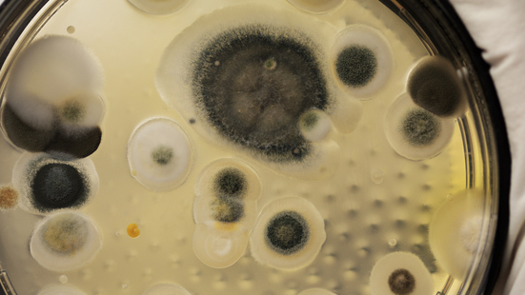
Estimate the black mold colony at column 259, row 89's real width, not how big it looks in the image.
2.0 centimetres
the depth at the black mold colony at column 259, row 89?
11.5 centimetres
depth from camera for the petri dish
11.6 centimetres
